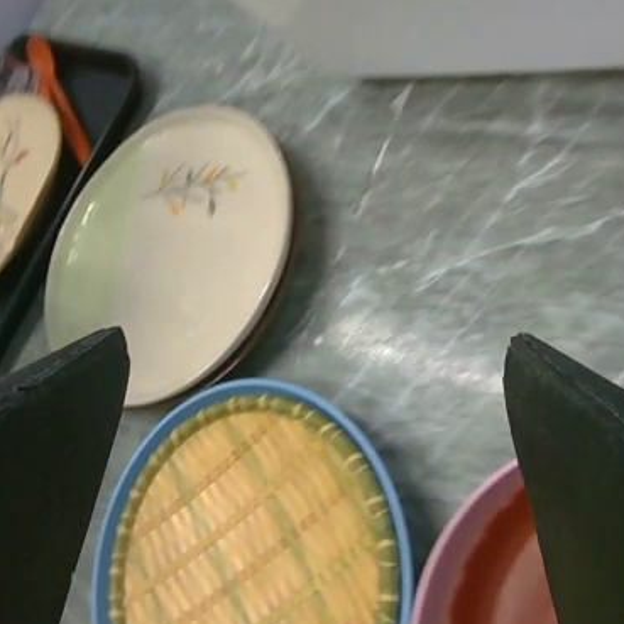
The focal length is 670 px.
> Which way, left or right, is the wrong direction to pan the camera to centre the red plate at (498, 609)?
Left
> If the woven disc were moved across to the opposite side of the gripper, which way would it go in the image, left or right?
Right
